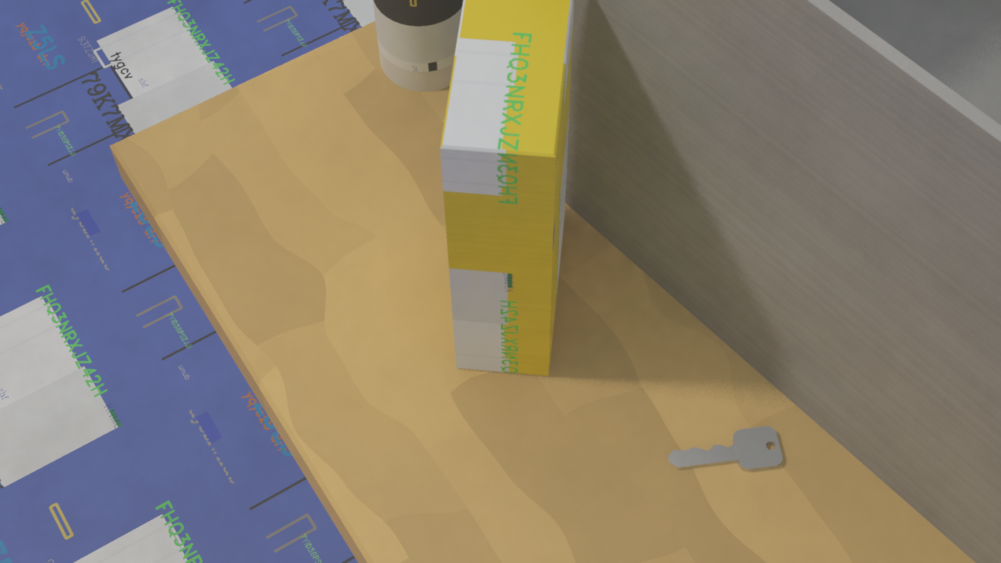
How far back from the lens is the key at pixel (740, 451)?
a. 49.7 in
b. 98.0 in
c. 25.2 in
c.
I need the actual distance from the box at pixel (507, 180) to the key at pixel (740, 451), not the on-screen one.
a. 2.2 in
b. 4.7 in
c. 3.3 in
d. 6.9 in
d.
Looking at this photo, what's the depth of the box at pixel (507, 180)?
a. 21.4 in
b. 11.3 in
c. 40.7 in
a.
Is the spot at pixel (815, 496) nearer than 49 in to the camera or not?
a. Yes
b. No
a.
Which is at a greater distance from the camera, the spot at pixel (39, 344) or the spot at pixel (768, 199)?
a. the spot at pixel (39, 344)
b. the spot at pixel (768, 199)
a.
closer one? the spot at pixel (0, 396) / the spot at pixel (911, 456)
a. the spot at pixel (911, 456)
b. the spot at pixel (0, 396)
a.
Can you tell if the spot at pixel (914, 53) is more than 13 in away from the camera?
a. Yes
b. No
a.
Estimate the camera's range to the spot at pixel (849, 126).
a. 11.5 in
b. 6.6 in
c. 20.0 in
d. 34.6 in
c.
